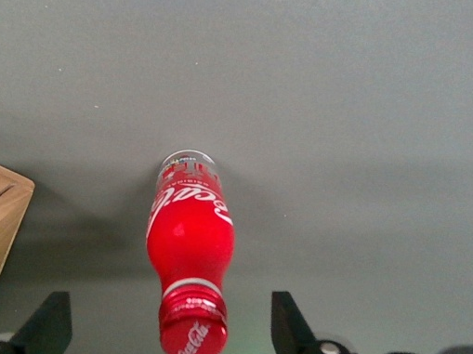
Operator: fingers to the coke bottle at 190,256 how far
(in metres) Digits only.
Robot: 0.025
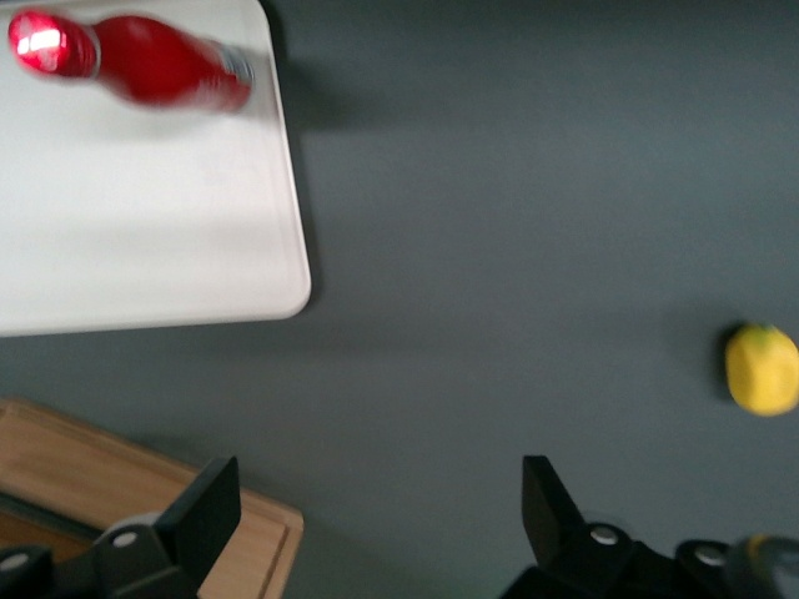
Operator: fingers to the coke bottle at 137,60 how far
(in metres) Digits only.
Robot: 0.225
